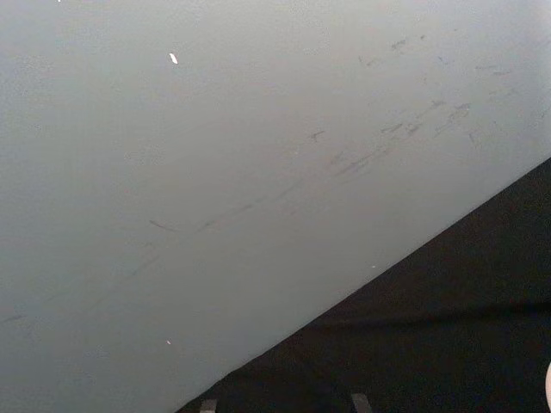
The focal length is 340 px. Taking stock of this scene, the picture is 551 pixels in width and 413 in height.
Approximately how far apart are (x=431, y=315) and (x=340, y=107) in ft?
0.84

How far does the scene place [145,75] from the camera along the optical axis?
33.7 centimetres

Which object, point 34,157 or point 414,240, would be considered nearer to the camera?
point 34,157

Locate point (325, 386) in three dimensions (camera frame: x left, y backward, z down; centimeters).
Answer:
(-3.5, -24.5, 13.5)

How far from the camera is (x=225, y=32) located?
353 millimetres

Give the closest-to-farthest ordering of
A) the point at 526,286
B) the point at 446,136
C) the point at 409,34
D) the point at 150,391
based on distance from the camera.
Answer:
the point at 526,286 → the point at 150,391 → the point at 409,34 → the point at 446,136

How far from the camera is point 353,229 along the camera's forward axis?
0.41m

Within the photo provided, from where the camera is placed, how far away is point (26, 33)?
299 mm

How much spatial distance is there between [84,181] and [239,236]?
17.6 cm

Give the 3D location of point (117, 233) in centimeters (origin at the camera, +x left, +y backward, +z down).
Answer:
(17.1, -36.3, 3.5)

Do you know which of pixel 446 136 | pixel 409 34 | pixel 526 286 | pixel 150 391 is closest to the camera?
pixel 526 286

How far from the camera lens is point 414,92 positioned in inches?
17.57

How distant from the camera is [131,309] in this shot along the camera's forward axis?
38.7 centimetres

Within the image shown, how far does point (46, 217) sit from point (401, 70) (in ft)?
1.45

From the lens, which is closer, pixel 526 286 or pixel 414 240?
pixel 526 286

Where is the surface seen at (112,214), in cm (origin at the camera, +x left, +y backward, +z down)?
(17.4, -35.7, 1.4)

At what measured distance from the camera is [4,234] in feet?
1.08

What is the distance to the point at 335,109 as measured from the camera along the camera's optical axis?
1.361 feet

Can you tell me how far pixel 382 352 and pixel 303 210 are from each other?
0.675ft

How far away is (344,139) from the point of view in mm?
428

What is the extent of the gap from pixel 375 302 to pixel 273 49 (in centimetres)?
28.4

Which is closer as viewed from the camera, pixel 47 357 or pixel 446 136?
pixel 47 357

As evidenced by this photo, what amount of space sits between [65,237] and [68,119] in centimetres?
12.0
